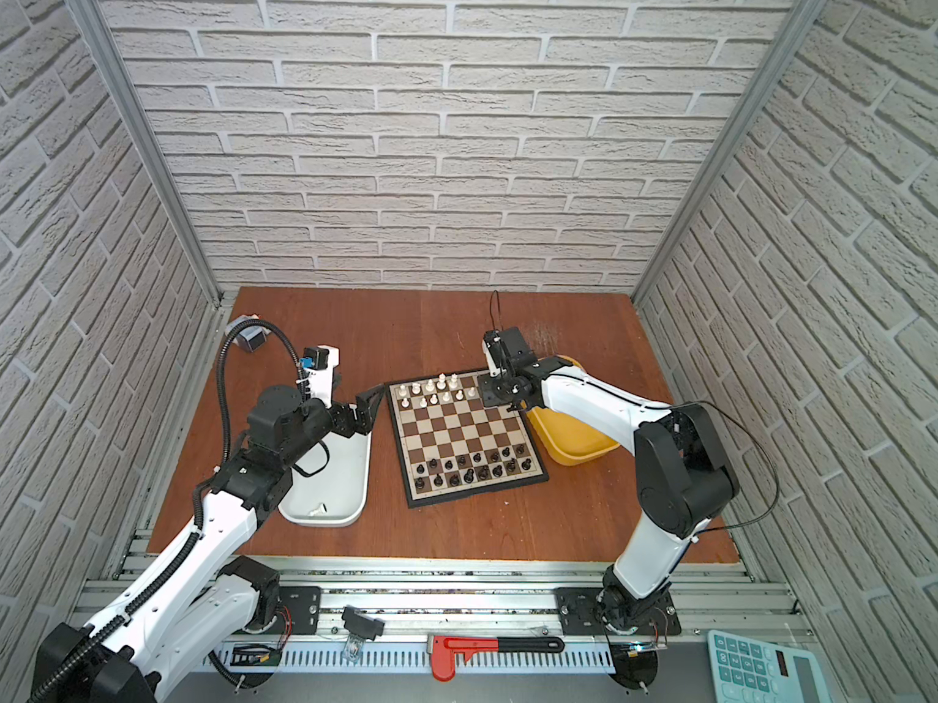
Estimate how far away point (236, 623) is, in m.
0.611
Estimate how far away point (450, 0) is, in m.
0.748
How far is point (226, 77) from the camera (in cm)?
84.5
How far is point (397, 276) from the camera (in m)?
1.235
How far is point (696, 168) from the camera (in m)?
0.998
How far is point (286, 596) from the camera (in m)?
0.761
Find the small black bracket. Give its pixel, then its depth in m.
(357, 622), 0.729 m
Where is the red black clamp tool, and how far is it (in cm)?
(444, 650), 70.6 cm
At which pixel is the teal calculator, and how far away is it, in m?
(745, 669), 0.701 m
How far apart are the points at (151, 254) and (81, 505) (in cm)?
51.6
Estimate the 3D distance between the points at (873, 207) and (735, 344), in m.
0.341
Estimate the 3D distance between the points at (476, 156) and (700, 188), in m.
0.512
